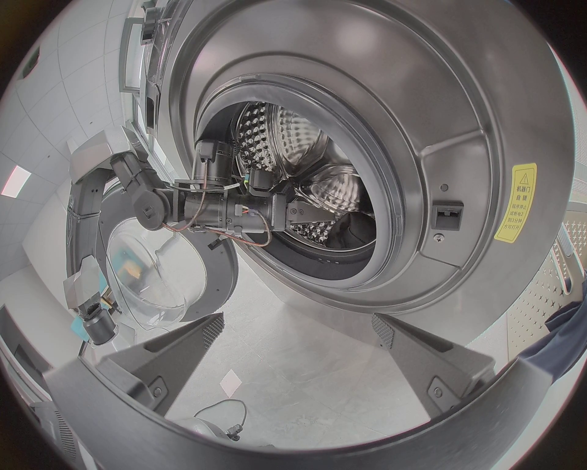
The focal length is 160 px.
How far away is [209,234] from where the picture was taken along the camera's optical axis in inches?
13.06

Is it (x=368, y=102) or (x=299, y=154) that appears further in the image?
(x=299, y=154)

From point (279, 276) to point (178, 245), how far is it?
0.251 m

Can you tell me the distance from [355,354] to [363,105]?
55.4cm

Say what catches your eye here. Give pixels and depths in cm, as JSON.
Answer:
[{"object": "black garment", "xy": [355, 230], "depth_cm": 31.9}]

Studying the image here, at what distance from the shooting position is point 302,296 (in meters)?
0.391

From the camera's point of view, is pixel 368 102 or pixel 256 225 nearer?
pixel 368 102

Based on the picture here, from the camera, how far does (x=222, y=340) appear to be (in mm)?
617

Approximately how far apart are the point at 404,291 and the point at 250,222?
0.212 m

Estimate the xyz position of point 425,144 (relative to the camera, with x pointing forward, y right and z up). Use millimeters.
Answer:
(67, 75, 52)

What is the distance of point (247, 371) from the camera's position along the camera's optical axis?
463 mm

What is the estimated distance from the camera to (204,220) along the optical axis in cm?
19.1

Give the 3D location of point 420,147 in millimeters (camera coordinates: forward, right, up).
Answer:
(70, 73, 51)

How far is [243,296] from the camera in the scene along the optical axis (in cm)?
79.3

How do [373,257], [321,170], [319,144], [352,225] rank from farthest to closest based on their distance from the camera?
[321,170] > [319,144] > [352,225] > [373,257]

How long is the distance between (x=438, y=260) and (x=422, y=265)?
18 mm

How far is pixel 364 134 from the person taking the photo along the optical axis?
0.084m

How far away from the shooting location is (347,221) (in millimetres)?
332
